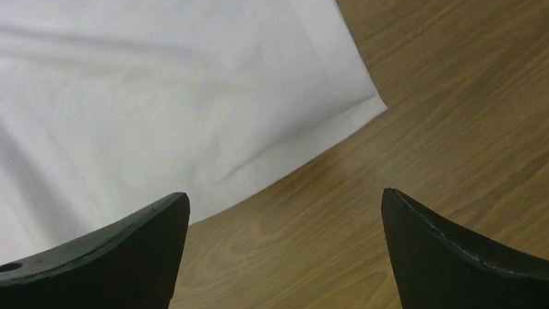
range to the white fabric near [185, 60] from gripper tips = 11.9 centimetres
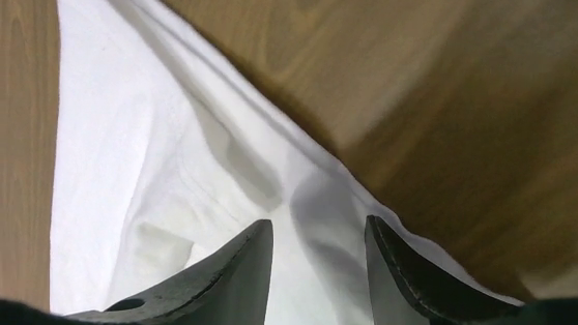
range to the white cloth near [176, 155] from gripper tips = 8.0 centimetres
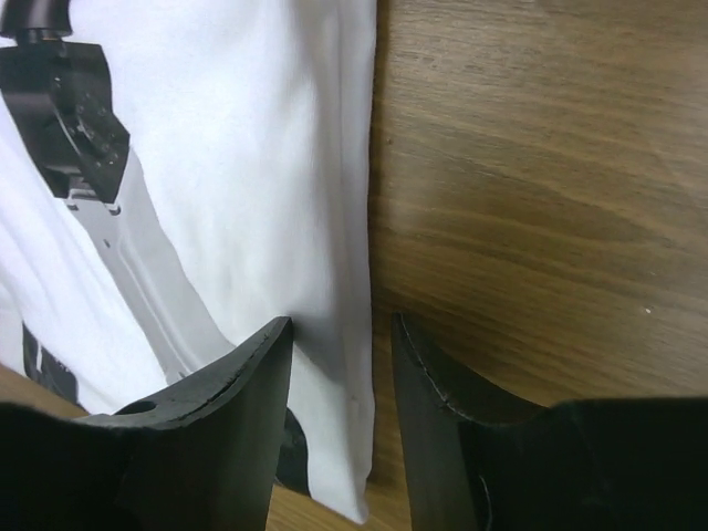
range to the white cloth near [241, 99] from gripper tips = 7.7 centimetres
